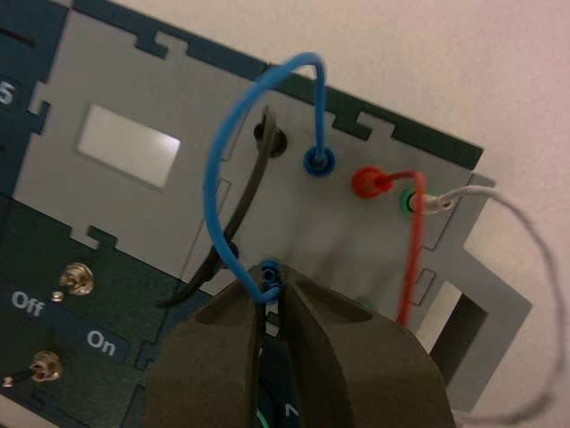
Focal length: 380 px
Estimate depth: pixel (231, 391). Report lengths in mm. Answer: ~68 millimetres
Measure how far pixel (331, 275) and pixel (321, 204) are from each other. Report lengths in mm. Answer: ~33 millimetres
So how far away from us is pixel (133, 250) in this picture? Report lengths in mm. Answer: ~182 millimetres
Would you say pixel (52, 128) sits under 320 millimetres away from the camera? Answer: yep
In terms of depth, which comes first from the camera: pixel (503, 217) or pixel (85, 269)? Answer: pixel (85, 269)
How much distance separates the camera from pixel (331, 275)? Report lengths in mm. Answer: ~176 millimetres
